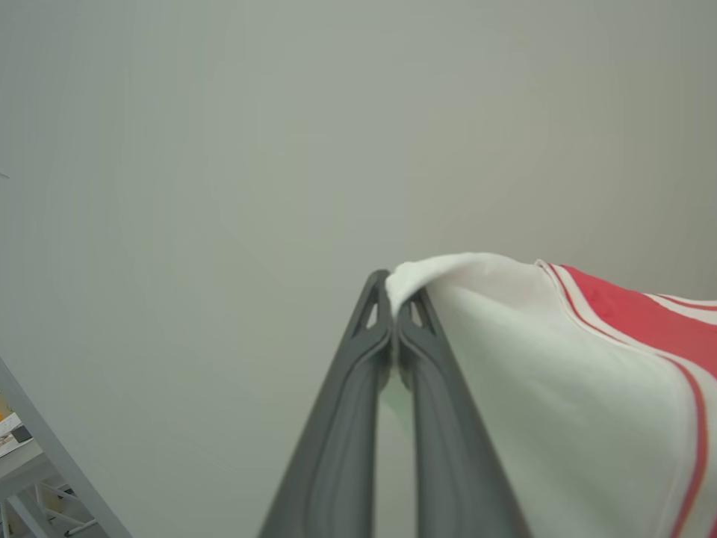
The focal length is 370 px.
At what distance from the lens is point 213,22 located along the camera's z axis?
0.345 metres

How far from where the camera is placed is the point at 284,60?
1.170 feet

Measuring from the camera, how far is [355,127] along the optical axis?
1.211ft

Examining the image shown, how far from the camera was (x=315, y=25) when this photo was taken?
1.152 ft

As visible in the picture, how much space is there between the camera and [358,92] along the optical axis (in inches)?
14.56

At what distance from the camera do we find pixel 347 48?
0.359 metres

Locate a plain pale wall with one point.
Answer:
(238, 148)
